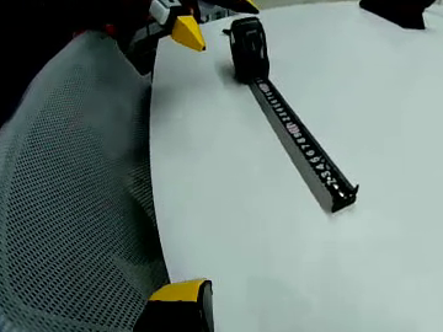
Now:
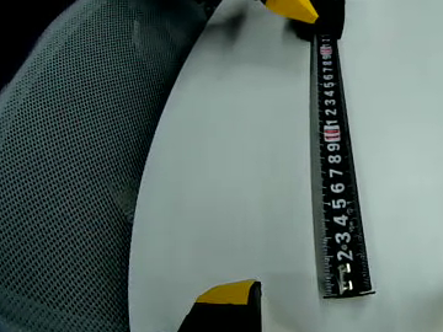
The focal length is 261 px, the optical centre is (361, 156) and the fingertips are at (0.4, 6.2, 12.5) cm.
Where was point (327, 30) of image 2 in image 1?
[259, 76]
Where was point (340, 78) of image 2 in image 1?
[283, 101]
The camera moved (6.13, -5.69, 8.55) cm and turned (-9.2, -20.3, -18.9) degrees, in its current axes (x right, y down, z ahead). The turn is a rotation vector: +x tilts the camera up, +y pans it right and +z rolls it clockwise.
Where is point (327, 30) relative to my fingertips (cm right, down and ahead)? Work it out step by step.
In image 1: (259, 76)
Lens distortion: too large to triangulate
Estimated depth: about 24.1 cm
Right of the camera: about -3.4 cm
Down from the camera: about -12.9 cm
Offset = (right, down, depth) - fingertips = (-3.4, -12.9, 24.1) - (0.4, 6.2, 12.5) = (-3.8, -19.1, 11.6) cm
Between the fingers? no
